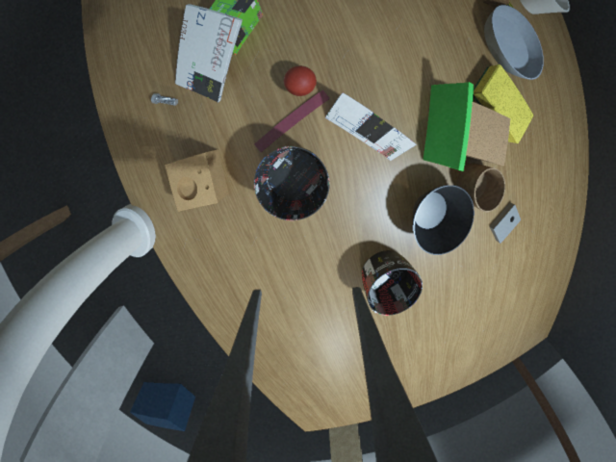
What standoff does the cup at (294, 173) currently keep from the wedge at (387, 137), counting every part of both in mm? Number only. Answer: 52
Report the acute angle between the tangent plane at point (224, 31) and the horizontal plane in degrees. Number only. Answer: 38
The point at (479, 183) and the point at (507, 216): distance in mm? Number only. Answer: 96
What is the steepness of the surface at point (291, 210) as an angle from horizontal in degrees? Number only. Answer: 85
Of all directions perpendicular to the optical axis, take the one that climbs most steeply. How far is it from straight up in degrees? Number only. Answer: 67
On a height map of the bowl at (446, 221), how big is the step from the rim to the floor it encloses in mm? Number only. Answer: 49
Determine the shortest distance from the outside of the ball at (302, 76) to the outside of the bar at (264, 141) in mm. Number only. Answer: 10
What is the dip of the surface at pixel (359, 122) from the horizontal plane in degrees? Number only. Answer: 56
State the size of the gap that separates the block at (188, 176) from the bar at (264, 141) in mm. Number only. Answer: 51
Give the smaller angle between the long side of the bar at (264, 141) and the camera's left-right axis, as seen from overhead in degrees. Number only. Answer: 38
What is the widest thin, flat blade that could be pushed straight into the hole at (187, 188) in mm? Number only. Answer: 31
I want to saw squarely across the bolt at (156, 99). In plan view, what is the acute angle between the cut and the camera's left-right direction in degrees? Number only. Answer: 68
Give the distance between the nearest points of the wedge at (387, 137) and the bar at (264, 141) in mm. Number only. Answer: 8
